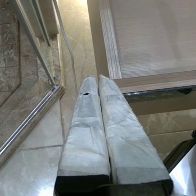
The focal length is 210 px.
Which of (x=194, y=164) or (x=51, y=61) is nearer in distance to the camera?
(x=194, y=164)

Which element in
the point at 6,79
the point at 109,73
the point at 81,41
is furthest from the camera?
the point at 81,41

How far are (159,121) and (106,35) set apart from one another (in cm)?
43.8

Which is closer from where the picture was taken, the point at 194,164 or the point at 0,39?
the point at 194,164

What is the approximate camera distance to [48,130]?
0.638 m

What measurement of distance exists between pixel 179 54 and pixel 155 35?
60 mm

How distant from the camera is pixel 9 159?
0.603m

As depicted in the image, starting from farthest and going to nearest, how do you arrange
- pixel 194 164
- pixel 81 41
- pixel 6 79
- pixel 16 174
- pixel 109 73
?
pixel 81 41 > pixel 6 79 > pixel 16 174 > pixel 194 164 > pixel 109 73

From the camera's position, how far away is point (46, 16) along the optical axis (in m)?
0.570

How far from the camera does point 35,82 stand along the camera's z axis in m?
0.658

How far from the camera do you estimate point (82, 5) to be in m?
0.750

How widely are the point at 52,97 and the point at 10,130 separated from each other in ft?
0.500

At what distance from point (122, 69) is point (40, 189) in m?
0.417

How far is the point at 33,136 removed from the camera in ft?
2.059

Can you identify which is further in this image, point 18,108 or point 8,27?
point 8,27

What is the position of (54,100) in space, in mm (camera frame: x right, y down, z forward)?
(-138, 7, 648)

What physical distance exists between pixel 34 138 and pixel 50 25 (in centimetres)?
34.2

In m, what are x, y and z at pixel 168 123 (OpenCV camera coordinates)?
(0.212, 0.078, 0.675)

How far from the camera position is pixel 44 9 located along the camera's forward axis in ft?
1.752

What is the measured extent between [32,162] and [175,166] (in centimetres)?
39.3

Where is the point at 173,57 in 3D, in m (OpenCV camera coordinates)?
(0.148, -0.082, 0.441)

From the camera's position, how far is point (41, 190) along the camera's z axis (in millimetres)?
594

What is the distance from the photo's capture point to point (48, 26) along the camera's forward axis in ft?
2.044
